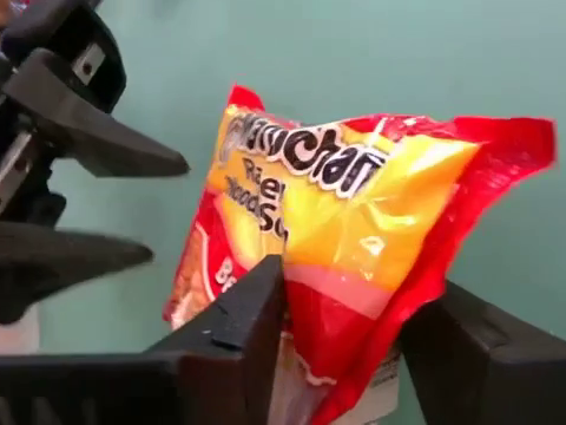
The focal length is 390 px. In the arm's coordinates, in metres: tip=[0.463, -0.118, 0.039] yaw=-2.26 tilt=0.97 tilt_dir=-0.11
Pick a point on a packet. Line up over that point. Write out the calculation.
Packet: pixel (357, 195)
Where the gripper would land: (349, 280)
Error right in the image ≈ 0.022 m
Error up in the image ≈ 0.010 m
Image right, in the arm's axes = (cos(yaw), sin(yaw)) = (cos(-2.26), sin(-2.26)) = (-0.636, -0.772)
Image up, in the arm's axes = (-sin(yaw), cos(yaw)) = (0.772, -0.636)
Move = error right × image right + error up × image up = 0.022 × (-0.636, -0.772) + 0.010 × (0.772, -0.636) = (-0.006, -0.023) m
Goal = tip + move = (0.463, -0.118) + (-0.006, -0.023) = (0.457, -0.141) m
Distance to move = √((-0.006)² + (-0.023)²) = 0.024 m
Lined up before moving (within 0.02 m)? 0.024 ≥ 0.02, so no
